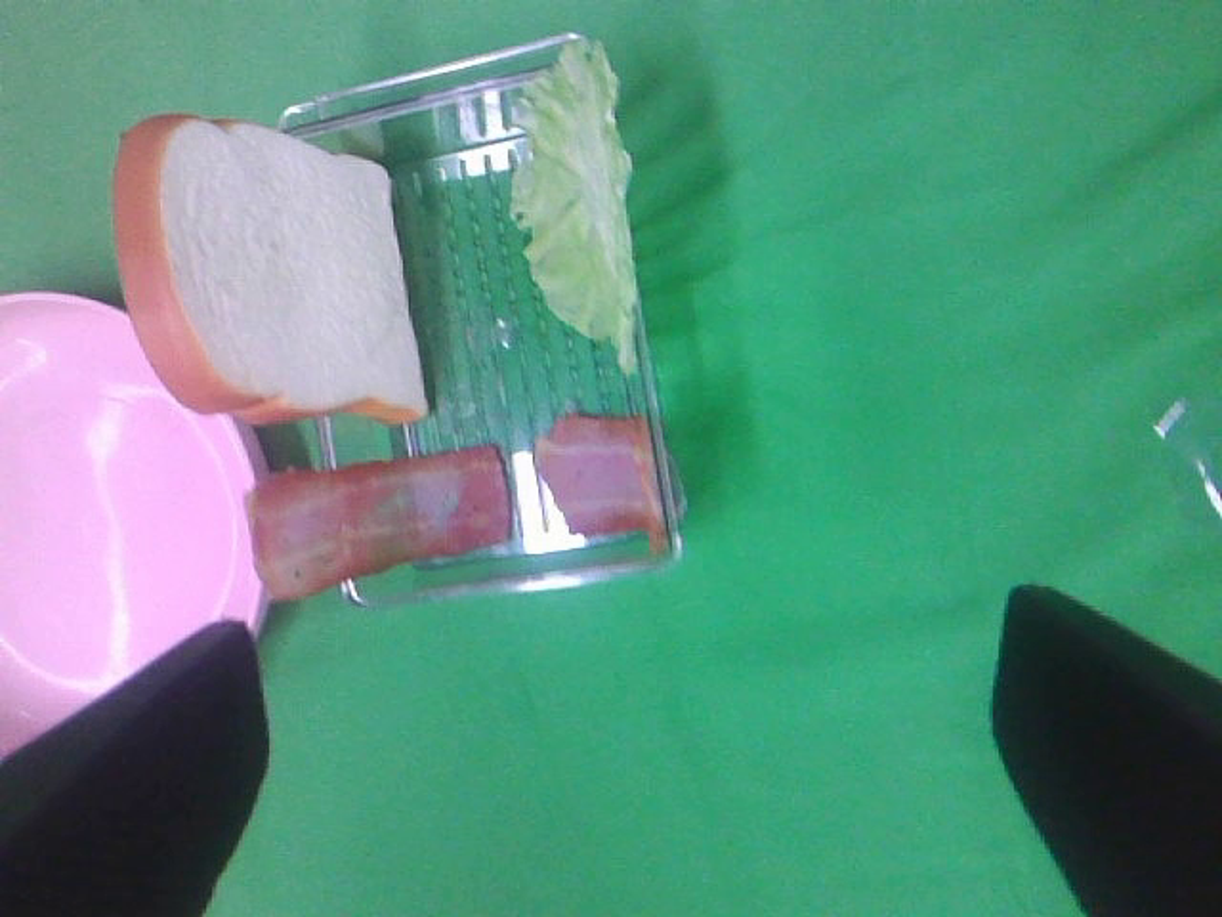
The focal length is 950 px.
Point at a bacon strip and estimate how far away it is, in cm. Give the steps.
Location: (325, 526)
Opposite edges: (372, 462), (387, 568)
Size in the image = sqrt((387 - 372)^2 + (568 - 462)^2) = 107 px
Real size ≈ 4.3 cm
Distance from the camera = focal length * real size / size in the image = 950 * 4.3 / 107 = 38.2 cm
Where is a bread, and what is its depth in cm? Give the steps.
Location: (256, 247)
Opposite edges: (267, 129), (271, 421)
Size in the image = sqrt((271 - 267)^2 + (421 - 129)^2) = 292 px
Real size ≈ 10.3 cm
Distance from the camera = focal length * real size / size in the image = 950 * 10.3 / 292 = 33.5 cm
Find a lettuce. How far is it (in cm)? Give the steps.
Location: (569, 190)
Opposite edges: (564, 49), (577, 330)
Size in the image = sqrt((577 - 564)^2 + (330 - 49)^2) = 281 px
Real size ≈ 10.8 cm
Distance from the camera = focal length * real size / size in the image = 950 * 10.8 / 281 = 36.5 cm
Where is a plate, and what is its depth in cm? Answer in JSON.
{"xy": [125, 486], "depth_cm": 43.4}
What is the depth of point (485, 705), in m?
0.41
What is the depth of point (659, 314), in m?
0.39
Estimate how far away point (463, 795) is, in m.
0.41
